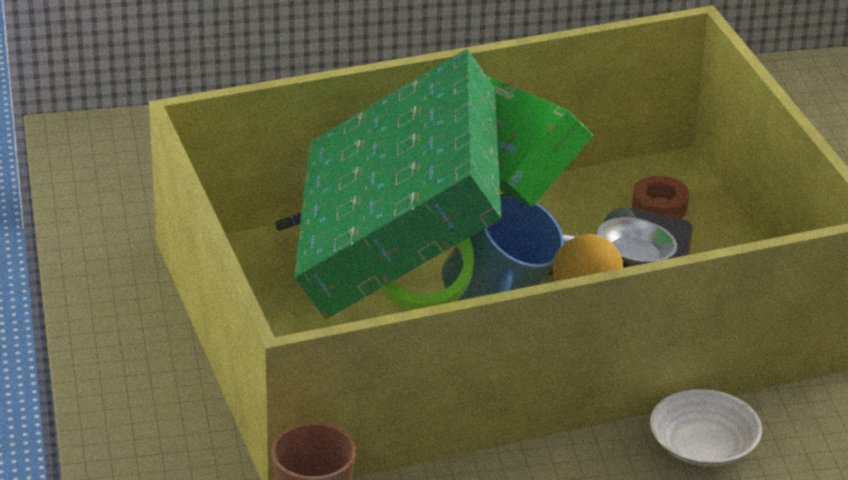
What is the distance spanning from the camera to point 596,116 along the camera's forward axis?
267.9 centimetres

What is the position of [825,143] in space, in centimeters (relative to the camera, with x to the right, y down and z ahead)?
(38.4, -9.2, 246.1)

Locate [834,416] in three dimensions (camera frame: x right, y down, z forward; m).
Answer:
(0.383, 0.165, 2.399)

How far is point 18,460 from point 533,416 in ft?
4.597

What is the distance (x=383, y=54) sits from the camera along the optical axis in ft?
9.232

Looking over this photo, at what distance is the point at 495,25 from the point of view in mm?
2818

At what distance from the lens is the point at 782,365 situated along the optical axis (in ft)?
7.936

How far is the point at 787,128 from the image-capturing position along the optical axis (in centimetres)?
251.4

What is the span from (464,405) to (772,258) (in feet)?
1.018

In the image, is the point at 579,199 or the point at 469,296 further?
the point at 579,199

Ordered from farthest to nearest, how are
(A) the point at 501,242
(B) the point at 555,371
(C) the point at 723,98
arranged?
1. (C) the point at 723,98
2. (A) the point at 501,242
3. (B) the point at 555,371

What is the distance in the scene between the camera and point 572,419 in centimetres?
236.7

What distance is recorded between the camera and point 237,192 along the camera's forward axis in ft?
8.464

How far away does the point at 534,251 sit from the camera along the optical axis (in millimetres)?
2470

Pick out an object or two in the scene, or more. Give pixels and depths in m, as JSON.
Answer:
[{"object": "bowl", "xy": [706, 427], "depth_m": 2.376}]

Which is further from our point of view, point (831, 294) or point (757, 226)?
point (757, 226)

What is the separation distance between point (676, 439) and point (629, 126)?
0.455 metres

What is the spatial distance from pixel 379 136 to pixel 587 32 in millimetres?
294
